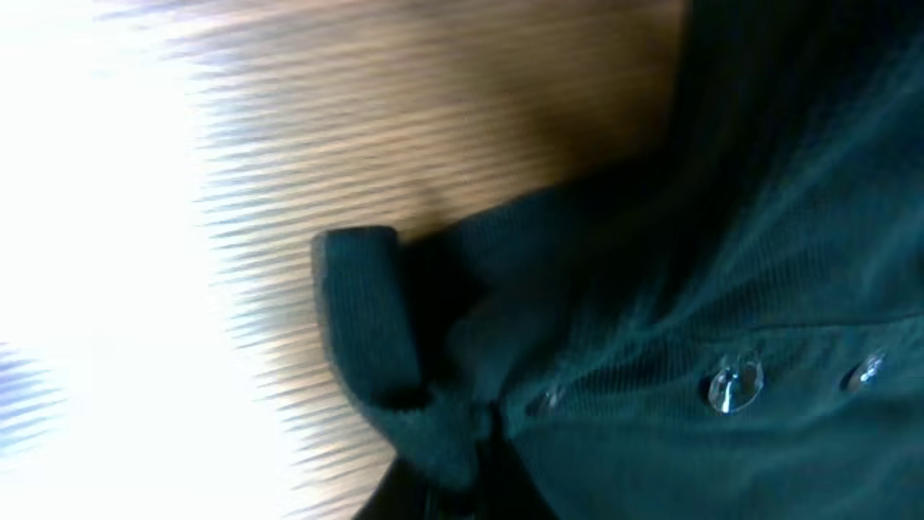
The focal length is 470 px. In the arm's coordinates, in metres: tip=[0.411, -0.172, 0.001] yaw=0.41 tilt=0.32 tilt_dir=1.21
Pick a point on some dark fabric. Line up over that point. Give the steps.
Dark fabric: at (693, 217)
Where the gripper would land: (449, 404)
Error right in the picture ≈ 0.055 m
Error up in the picture ≈ 0.041 m
Picture right, in the arm's axes = (cos(yaw), sin(yaw)) = (cos(0.41), sin(0.41)) = (0.917, 0.399)
Picture up, in the arm's axes = (-sin(yaw), cos(yaw)) = (-0.399, 0.917)
Move = error right × picture right + error up × picture up = 0.055 × (0.917, 0.399) + 0.041 × (-0.399, 0.917) = (0.034, 0.060) m
New position = tip + move = (0.411, -0.172) + (0.034, 0.060) = (0.445, -0.112) m
Distance to move = √(0.034² + 0.060²) = 0.069 m
Lined up before the move (within 0.02 m)? 0.069 ≥ 0.02, so no
